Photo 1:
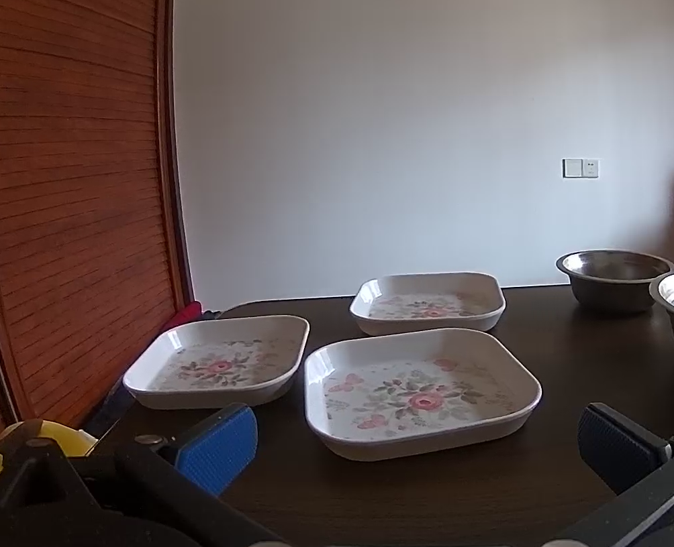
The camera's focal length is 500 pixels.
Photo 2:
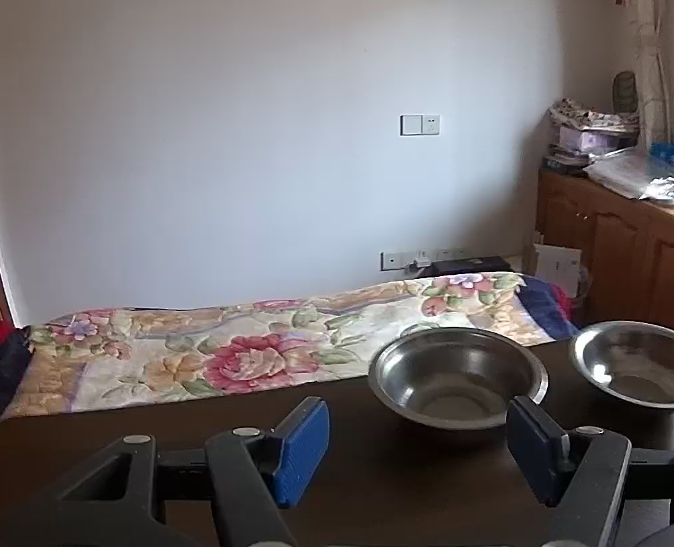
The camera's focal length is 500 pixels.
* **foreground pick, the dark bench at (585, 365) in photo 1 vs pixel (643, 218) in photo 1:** the dark bench at (585, 365) in photo 1
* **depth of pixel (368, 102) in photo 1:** 2.1 m
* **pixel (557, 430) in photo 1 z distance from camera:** 0.3 m
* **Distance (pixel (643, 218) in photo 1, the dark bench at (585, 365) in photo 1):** 2.0 m
